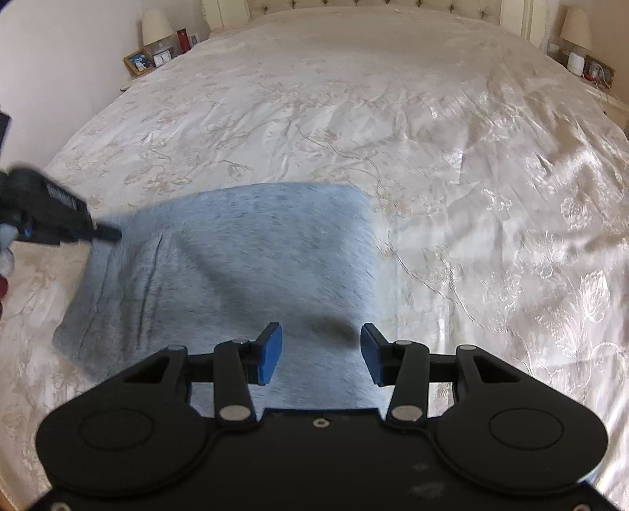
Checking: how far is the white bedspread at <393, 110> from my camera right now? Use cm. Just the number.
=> 49.6
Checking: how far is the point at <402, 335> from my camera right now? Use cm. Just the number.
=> 25.7
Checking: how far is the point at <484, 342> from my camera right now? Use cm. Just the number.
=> 23.7
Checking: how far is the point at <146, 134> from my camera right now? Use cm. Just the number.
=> 57.9
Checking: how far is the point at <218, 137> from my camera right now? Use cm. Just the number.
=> 50.5
